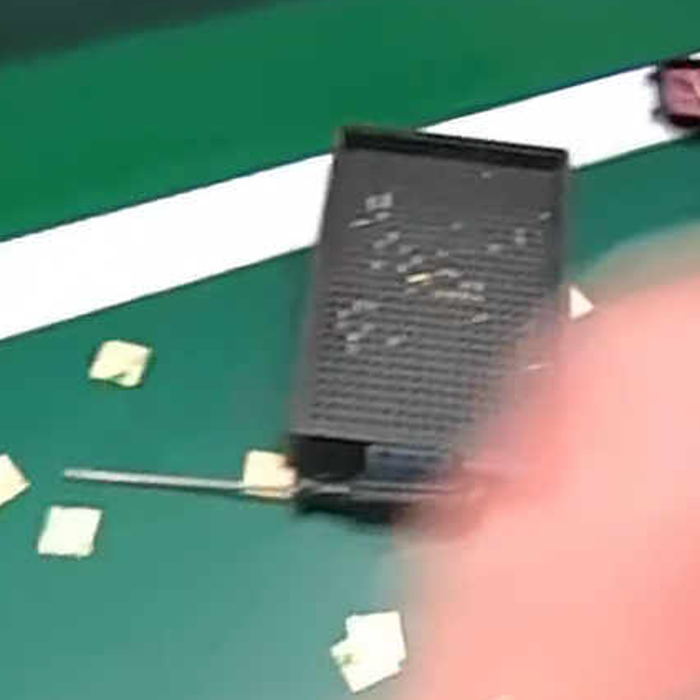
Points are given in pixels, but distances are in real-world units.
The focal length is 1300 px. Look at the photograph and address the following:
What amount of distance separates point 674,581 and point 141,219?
0.744ft

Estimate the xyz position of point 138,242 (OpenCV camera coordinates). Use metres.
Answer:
(-0.076, -0.039, 0.472)

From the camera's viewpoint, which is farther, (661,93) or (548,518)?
(661,93)

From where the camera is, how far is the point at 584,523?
412mm

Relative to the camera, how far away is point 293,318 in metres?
0.45

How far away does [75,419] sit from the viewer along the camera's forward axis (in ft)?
1.43

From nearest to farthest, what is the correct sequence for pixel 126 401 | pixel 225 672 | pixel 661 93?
pixel 225 672, pixel 126 401, pixel 661 93

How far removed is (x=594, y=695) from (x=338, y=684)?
3.02 inches

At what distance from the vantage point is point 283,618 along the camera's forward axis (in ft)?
1.31

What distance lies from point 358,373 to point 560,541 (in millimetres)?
87

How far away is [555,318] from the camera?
1.479 feet

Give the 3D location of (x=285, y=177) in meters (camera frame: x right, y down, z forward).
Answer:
(-0.023, -0.063, 0.475)

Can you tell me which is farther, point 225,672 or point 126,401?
point 126,401

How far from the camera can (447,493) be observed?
1.360ft

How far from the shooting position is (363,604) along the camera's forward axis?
402 millimetres

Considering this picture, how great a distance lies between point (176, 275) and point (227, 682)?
0.15 meters

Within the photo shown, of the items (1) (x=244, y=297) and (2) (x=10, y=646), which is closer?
(2) (x=10, y=646)

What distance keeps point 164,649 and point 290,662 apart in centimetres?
3.8

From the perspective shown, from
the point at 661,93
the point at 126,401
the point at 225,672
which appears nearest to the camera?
the point at 225,672

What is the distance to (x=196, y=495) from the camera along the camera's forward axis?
421 millimetres

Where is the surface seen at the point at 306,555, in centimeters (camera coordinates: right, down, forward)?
(-1.3, 6.4, 40.7)

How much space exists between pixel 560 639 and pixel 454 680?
0.04m

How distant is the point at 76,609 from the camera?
0.40m
